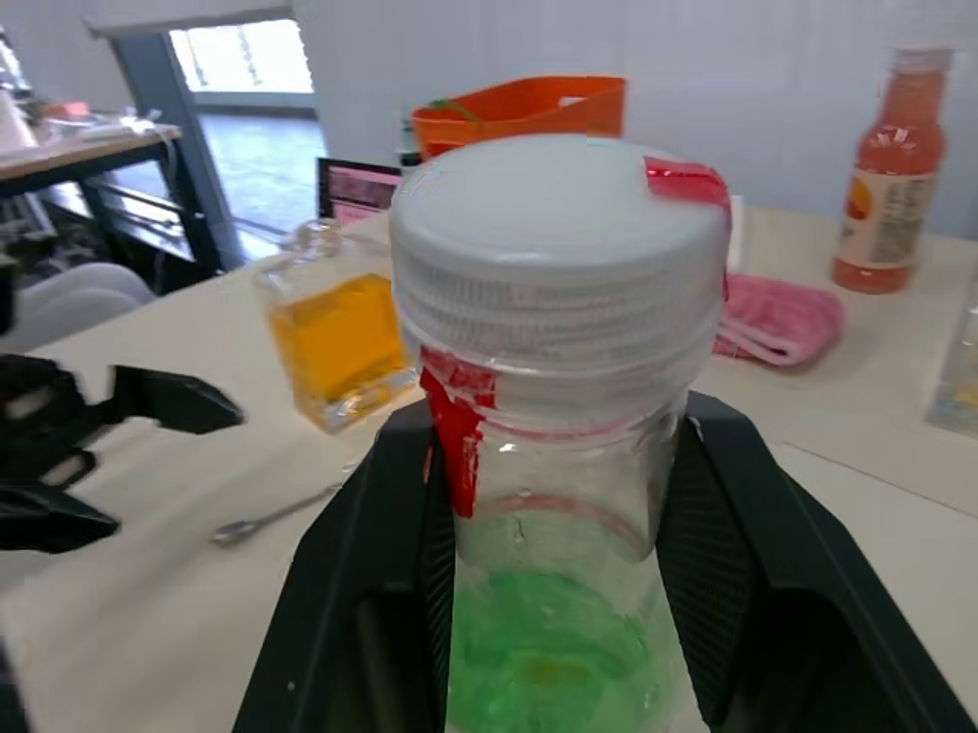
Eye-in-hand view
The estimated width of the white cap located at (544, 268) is 35 millimeters.
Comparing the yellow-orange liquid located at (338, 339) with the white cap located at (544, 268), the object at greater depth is the yellow-orange liquid.
